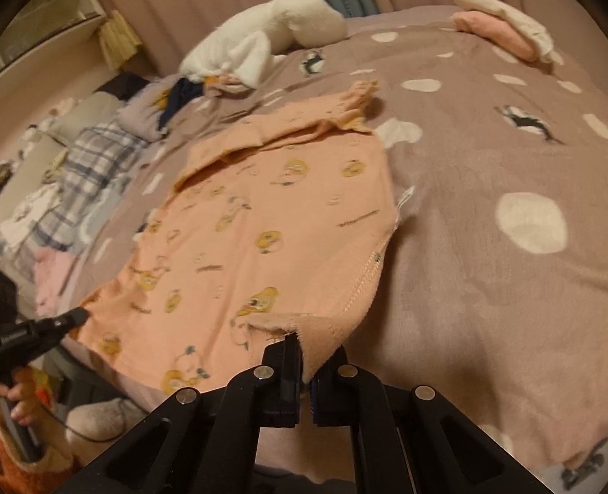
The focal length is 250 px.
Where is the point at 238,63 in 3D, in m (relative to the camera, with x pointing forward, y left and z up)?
(0.551, 0.183, 0.520)

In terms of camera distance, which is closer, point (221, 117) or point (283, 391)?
point (283, 391)

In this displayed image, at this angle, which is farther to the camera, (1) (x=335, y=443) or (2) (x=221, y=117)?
(2) (x=221, y=117)

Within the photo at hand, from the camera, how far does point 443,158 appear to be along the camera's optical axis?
0.202 meters

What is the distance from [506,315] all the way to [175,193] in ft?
1.449

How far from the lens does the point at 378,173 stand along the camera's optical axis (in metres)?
0.217

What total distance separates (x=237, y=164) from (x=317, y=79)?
320 mm

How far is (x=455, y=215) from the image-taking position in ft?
0.536

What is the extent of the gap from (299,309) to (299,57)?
66.3 centimetres

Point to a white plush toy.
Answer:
(270, 28)

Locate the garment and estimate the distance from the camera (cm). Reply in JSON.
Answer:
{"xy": [270, 224], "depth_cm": 22.7}

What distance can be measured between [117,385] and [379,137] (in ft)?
1.282

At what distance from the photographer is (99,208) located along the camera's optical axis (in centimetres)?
60.3

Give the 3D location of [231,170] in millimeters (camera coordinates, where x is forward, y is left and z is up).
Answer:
(341, 105, 112)

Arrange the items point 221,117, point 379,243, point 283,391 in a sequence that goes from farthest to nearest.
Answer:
point 221,117 > point 379,243 > point 283,391

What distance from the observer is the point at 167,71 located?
3.974 ft

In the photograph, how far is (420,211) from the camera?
17.5 cm

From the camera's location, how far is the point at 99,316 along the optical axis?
0.223 meters

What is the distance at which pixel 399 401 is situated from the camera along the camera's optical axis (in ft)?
0.213
